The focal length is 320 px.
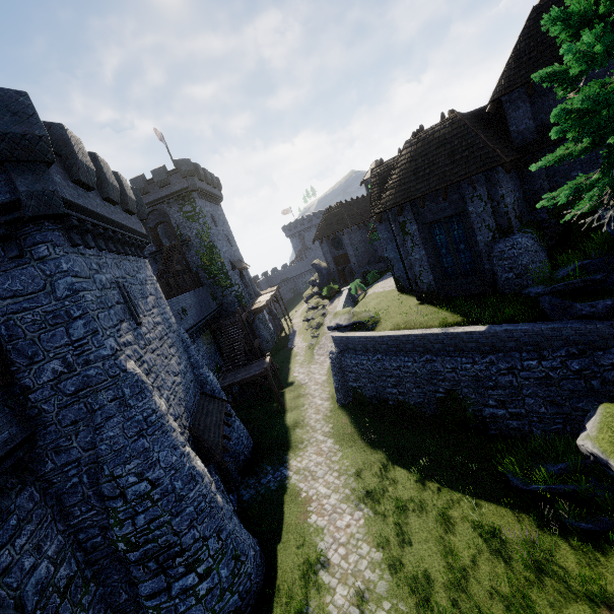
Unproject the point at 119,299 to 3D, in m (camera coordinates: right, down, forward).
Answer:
(-6.91, -0.27, 12.02)

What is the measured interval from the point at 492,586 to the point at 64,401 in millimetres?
13299

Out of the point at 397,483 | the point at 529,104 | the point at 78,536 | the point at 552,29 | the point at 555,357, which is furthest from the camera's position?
the point at 529,104

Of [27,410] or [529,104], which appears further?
[529,104]

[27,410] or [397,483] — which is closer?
[27,410]

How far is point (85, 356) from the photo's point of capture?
969 cm

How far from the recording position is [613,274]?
10.6 m

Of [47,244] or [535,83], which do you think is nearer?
[47,244]

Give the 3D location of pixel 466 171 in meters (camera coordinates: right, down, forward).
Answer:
(7.48, -6.38, 15.02)

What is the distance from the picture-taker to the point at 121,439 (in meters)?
9.94

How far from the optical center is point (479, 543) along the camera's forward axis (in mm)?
10332

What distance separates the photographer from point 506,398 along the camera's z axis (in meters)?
12.7

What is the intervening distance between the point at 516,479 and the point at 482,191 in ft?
39.3

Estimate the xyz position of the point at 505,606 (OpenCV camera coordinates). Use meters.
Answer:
(5.22, 7.84, 8.64)

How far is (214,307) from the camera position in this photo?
3409 cm

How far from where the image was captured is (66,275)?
9433mm

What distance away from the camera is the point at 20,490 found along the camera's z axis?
9002 mm

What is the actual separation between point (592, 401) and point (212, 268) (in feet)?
109

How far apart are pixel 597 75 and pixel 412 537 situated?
64.0 feet

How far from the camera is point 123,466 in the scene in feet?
32.6

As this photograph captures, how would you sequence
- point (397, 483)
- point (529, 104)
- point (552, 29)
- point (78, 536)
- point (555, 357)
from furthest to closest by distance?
point (529, 104), point (397, 483), point (555, 357), point (78, 536), point (552, 29)

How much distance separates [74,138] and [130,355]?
7.65m

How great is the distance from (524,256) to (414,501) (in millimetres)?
11496
